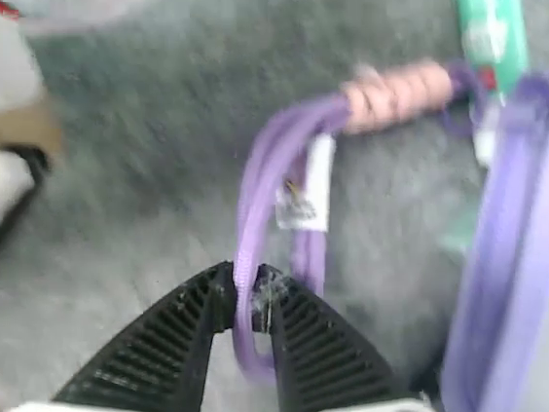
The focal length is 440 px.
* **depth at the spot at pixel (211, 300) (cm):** 11
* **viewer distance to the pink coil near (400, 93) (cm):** 14
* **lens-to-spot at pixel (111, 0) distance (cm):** 15
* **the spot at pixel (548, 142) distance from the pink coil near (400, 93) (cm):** 4
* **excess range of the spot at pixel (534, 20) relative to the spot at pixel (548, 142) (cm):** 4
